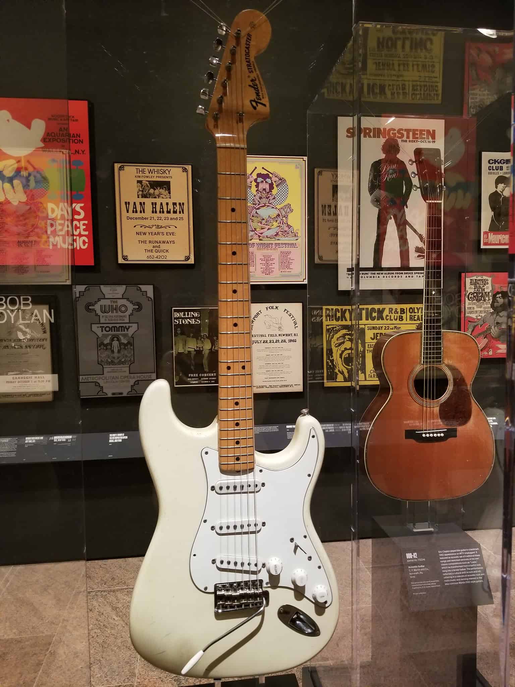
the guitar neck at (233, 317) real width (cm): 4.6
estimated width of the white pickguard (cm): 22.8
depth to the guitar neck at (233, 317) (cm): 79.1
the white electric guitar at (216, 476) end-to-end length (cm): 98.2
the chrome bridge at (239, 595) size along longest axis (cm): 7.8
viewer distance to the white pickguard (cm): 77.3
